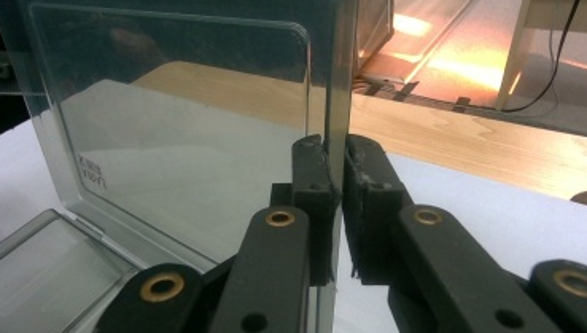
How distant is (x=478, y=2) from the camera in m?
2.287

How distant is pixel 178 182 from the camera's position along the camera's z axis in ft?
0.615

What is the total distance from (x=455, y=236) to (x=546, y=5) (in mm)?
1401

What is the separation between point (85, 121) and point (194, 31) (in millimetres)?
114

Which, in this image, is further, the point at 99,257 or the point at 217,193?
the point at 99,257

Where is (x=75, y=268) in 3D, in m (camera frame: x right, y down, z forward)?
(-0.124, 0.058, 0.200)

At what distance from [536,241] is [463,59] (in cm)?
181.6

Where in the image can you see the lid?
(186, 118)

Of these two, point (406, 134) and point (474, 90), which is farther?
point (474, 90)

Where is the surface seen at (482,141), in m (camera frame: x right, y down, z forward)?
(0.163, -0.022, 0.291)

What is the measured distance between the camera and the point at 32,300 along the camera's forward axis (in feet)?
0.601

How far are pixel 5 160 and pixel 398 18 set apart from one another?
2.377 metres

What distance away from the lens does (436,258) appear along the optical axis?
6.0cm

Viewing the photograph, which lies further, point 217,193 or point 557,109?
point 557,109

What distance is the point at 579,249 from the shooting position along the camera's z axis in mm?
183

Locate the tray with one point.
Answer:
(43, 262)

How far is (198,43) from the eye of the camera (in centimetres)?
14.4

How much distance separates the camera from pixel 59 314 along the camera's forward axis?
0.632 feet

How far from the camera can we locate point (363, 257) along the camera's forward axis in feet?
0.267
